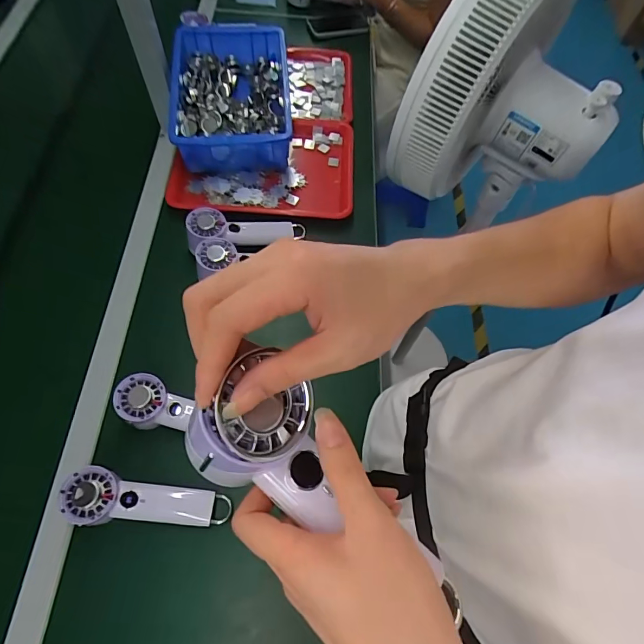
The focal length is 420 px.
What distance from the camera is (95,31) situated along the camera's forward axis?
689 mm

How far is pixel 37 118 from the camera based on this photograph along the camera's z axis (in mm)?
806

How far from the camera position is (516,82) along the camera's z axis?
1.791ft

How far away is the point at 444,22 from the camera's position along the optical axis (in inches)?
17.74

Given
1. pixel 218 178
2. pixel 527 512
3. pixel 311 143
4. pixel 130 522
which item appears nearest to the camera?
pixel 527 512

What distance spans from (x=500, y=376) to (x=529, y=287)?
0.079 meters

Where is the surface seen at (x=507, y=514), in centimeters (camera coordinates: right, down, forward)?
(11.1, 11.5, 25.1)

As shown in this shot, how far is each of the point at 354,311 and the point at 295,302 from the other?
3.2 centimetres

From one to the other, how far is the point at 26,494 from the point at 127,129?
0.694 metres

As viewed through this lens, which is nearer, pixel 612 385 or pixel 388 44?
pixel 612 385

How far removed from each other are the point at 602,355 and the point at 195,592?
0.504m

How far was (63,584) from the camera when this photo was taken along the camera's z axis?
0.477m

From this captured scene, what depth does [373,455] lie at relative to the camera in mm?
429

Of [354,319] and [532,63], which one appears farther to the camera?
[532,63]

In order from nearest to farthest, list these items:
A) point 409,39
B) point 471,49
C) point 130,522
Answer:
point 471,49, point 130,522, point 409,39

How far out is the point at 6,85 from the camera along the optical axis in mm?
765

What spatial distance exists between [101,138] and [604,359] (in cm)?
93.1

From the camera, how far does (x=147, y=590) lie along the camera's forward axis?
496 mm

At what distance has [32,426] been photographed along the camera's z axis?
731 mm

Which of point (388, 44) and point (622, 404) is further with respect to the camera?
point (388, 44)

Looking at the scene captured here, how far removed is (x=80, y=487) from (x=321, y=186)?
618 mm

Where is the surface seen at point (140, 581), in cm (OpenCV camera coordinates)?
(-21.5, 30.7, 49.8)

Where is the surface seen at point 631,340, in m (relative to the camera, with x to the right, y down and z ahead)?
(0.161, 0.009, 0.218)
